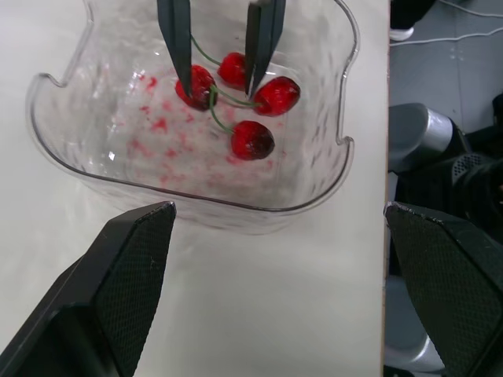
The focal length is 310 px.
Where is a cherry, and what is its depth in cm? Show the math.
Position in the image: (278, 96)
Edges: (257, 112), (296, 83)
Size in pixels = sqrt((296 - 257)**2 + (112 - 83)**2) = 49 px
True size ~ 3.5 cm
Distance = focal length * true size / size in pixels = 310 * 3.5 / 49 = 22.1 cm
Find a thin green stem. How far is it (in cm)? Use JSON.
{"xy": [215, 62], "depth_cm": 24.4}
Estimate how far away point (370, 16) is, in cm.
28.7
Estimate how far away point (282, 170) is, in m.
0.221
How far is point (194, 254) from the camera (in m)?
0.192
